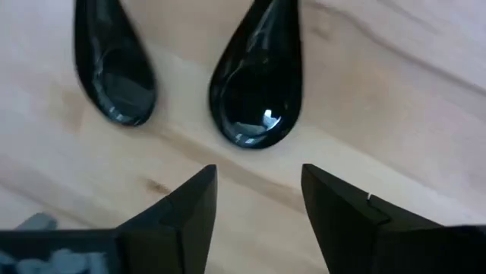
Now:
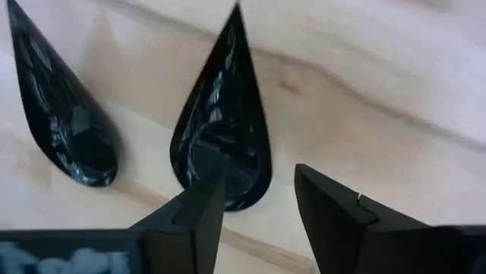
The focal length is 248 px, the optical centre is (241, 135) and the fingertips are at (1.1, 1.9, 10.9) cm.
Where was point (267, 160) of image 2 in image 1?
[297, 97]
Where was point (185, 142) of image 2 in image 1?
[224, 78]
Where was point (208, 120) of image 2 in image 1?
[247, 57]
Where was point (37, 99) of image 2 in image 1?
[89, 27]
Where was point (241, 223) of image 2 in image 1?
[261, 163]
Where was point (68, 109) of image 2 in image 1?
[112, 47]
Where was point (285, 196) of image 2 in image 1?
[309, 139]
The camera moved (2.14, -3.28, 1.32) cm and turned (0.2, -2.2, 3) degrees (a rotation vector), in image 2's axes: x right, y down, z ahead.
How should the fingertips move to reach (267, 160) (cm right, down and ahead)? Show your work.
Same point in image 1: (297, 97)
Lens distortion: small
Without the rotation = (297, 97) rotated by (-0.2, 2.2, -3) degrees = (305, 94)
Disparity in y = 94 - 160 = -66 px
Pixels from centre = 94 - 135 = -41 px
Depth = (focal length * move down - pixels from centre * move ahead) / disparity = (248 * (-3.28) - (-41) * 1.32) / (-66) = (-813.44 - (-54.12)) / (-66) = -759.32 / (-66) = 11.5 cm
Right of the camera = (x - centre x) * depth / focal length = (267 - 241) * 11.5 / 248 = 1.2 cm
Down from the camera = (y - centre y) * depth / focal length = (160 - 135) * 11.5 / 248 = 1.2 cm
Offset = (right, down, depth) - fingertips = (1.2, 1.2, 11.5) - (1.1, 1.9, 10.9) = (0.1, -0.7, 0.6) cm
Would the fingertips close on that exact spot? maybe
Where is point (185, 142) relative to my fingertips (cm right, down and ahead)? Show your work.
Same point in image 1: (224, 78)
Lens distortion: small
Without the rotation = (224, 78) rotated by (-0.2, 2.2, -3) degrees = (231, 80)
Disparity in y = 80 - 142 = -62 px
Pixels from centre = 80 - 135 = -55 px
Depth = (focal length * move down - pixels from centre * move ahead) / disparity = (248 * (-3.28) - (-55) * 1.32) / (-62) = (-813.44 - (-72.6)) / (-62) = -740.84 / (-62) = 11.9 cm
Right of the camera = (x - centre x) * depth / focal length = (185 - 241) * 11.9 / 248 = -2.7 cm
Down from the camera = (y - centre y) * depth / focal length = (142 - 135) * 11.9 / 248 = 0.3 cm
Offset = (right, down, depth) - fingertips = (-2.7, 0.3, 11.9) - (1.1, 1.9, 10.9) = (-3.8, -1.6, 1.0) cm
Would the fingertips close on that exact spot? maybe
